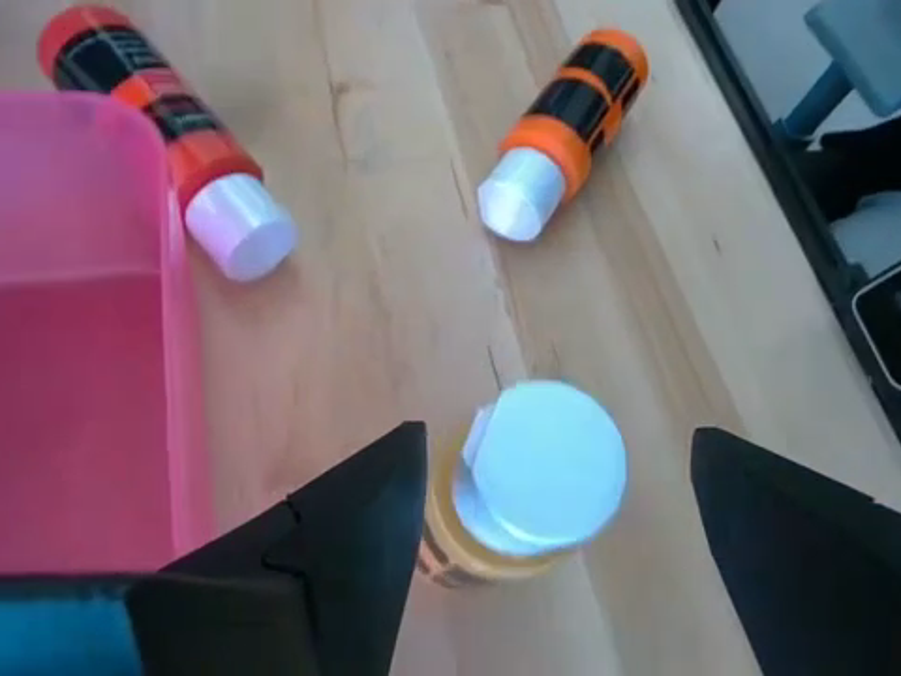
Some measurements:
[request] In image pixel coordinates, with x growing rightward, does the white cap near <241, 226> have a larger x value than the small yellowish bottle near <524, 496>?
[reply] no
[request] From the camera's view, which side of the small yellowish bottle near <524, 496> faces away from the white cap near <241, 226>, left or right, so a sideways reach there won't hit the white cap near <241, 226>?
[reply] right
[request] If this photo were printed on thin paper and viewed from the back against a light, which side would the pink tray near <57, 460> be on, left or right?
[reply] right
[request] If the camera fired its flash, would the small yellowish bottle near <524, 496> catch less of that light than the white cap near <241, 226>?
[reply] no
